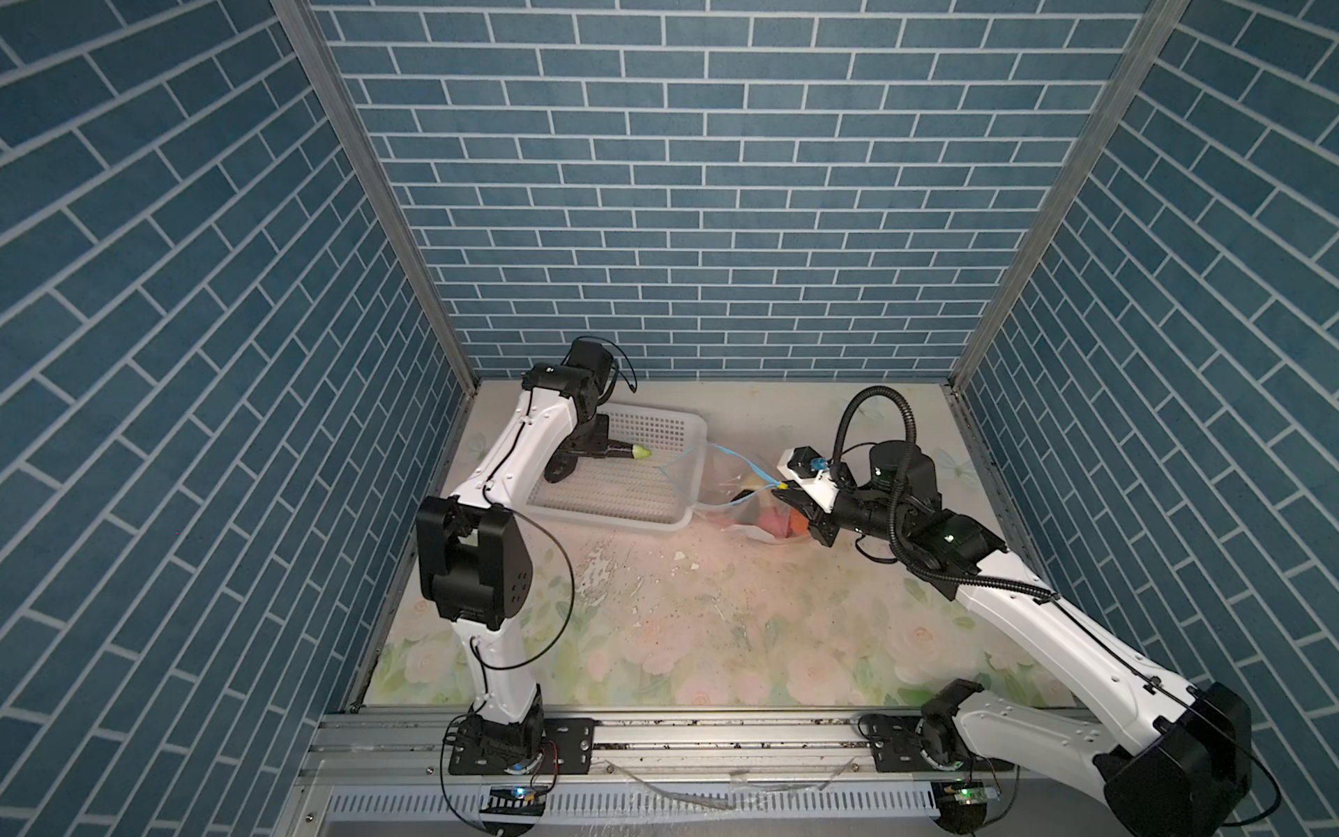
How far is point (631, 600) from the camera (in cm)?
89.7
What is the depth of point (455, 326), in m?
1.139
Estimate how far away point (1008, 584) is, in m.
0.506
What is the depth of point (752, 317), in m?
1.126
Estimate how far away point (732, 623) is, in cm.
87.3
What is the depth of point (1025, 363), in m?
1.041
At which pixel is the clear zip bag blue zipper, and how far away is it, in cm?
(724, 489), 98.5 cm
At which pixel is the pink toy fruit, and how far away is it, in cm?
(777, 519), 79.3 cm
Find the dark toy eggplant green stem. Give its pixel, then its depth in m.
(613, 448), 1.060 m
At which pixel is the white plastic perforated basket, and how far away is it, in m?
(643, 494), 0.545 m
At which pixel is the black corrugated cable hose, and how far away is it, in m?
(1014, 586), 0.504 m
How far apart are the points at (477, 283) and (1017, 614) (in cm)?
106.1
